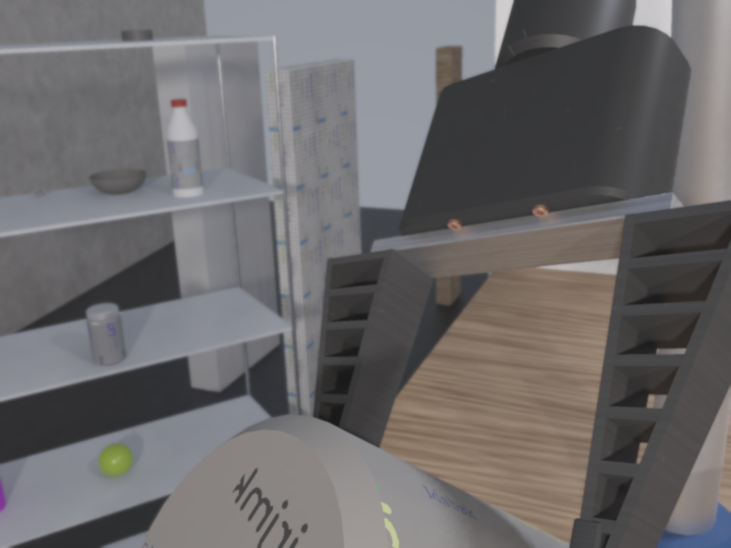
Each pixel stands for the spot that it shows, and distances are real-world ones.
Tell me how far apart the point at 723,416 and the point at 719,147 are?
0.17 metres

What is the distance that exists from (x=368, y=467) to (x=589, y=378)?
25.17 inches

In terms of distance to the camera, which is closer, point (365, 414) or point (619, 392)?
point (619, 392)

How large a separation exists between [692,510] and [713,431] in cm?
5.5

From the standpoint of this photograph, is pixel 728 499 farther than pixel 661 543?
Yes

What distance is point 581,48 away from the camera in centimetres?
25.5

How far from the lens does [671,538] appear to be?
477 millimetres

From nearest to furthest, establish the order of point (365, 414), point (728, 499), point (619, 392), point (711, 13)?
point (619, 392) < point (365, 414) < point (711, 13) < point (728, 499)

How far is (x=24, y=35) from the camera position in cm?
319.2

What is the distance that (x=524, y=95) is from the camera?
26.3 centimetres

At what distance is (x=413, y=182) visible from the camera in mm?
285

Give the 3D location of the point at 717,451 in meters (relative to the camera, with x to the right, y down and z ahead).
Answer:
(0.211, 0.106, 0.464)

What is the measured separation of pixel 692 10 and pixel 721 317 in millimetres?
226

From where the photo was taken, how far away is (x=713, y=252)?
194 millimetres

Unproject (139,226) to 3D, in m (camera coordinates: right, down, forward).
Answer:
(-1.201, -0.253, 4.124)

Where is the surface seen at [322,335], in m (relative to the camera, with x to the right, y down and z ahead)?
(-0.016, 0.023, 0.288)

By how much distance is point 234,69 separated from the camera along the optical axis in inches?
100.20

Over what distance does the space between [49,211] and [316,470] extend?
140.1cm

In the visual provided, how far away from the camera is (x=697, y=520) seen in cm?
47.6

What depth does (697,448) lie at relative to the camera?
19.3cm

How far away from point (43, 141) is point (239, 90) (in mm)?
1227

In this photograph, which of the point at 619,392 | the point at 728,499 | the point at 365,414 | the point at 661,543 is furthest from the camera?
the point at 728,499

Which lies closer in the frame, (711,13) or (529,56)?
(529,56)
